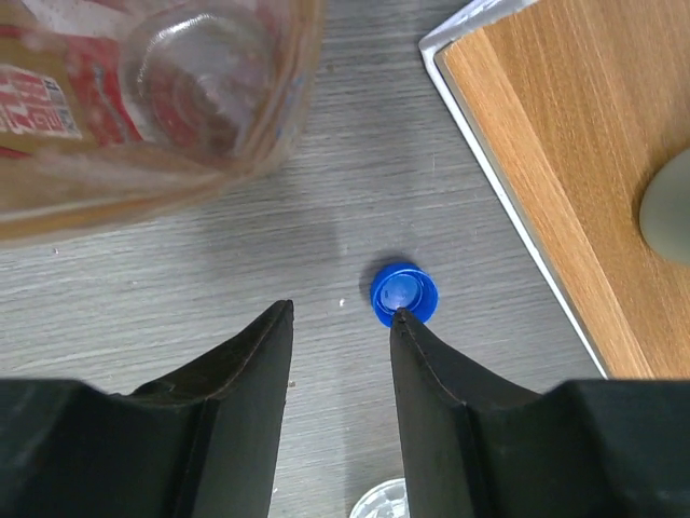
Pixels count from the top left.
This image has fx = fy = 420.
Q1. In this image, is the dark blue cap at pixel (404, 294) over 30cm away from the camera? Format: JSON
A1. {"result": false}

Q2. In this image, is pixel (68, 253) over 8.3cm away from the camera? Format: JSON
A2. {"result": true}

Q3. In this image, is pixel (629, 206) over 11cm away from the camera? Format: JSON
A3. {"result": true}

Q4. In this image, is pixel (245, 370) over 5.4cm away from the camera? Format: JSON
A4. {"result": true}

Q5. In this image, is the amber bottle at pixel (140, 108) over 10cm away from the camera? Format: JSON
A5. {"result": true}

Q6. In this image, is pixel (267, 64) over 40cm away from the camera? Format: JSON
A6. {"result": false}

